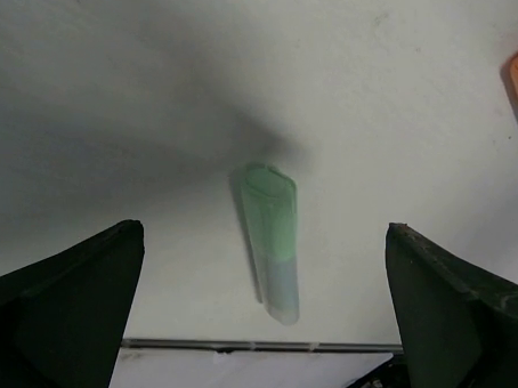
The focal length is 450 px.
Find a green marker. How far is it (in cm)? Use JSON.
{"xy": [267, 188], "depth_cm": 17.8}
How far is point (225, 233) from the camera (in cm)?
20.9
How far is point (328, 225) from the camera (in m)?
0.238
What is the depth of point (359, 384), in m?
0.468
